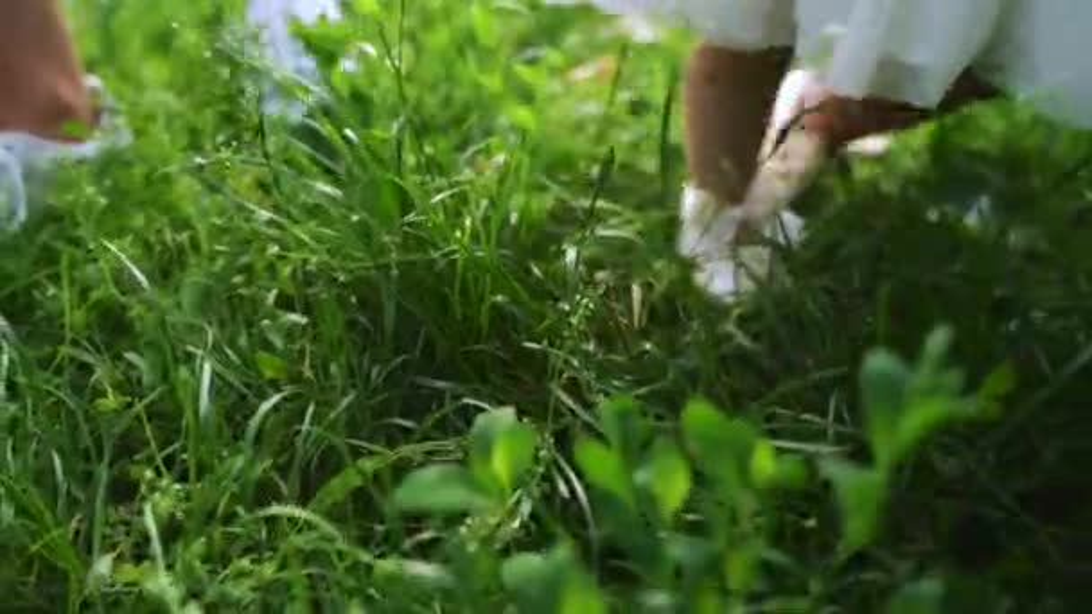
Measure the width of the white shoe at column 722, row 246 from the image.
About 7.1 centimeters, judging by the image.

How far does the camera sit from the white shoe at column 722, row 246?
Maybe 191.1 centimeters.

